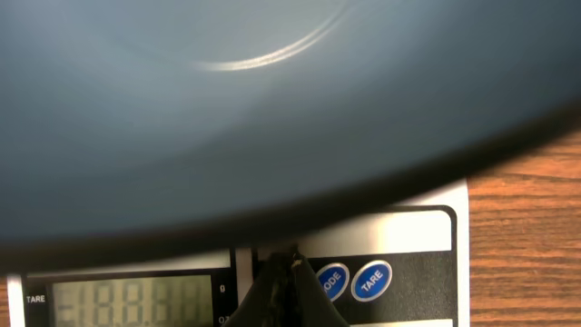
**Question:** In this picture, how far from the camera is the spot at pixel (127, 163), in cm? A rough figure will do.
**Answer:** Looks like 10 cm.

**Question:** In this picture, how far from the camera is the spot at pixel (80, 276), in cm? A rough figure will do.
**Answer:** Looks like 9 cm.

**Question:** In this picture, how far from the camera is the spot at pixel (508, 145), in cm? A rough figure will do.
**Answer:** Looks like 12 cm.

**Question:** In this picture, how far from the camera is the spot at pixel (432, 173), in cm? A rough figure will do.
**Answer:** Looks like 11 cm.

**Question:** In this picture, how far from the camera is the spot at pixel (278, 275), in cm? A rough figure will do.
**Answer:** Looks like 8 cm.

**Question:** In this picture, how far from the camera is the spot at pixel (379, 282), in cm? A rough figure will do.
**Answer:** Looks like 10 cm.

